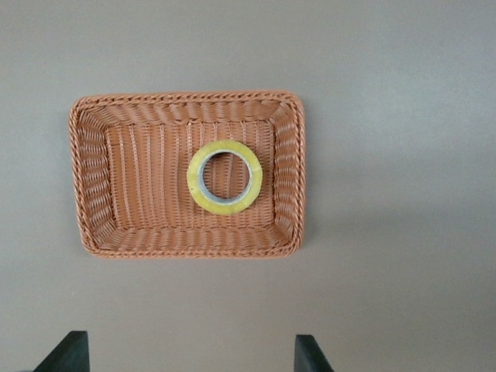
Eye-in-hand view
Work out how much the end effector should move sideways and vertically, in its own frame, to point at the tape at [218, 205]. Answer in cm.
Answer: You'd move 1.6 cm right and 5.3 cm up.
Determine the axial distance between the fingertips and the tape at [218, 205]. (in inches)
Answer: 14.8 in more.
